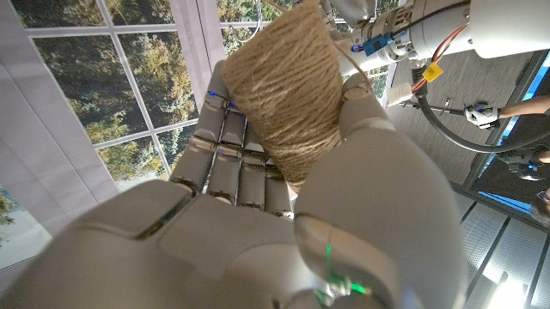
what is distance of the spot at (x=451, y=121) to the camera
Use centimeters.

about 160.9 cm

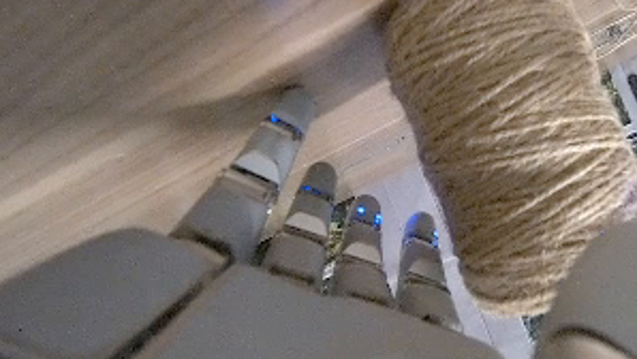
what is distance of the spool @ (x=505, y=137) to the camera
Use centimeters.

about 12.8 cm

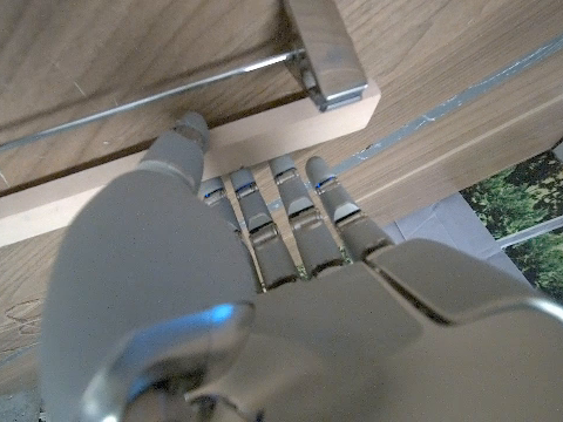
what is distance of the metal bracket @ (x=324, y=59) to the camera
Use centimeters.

about 10.4 cm

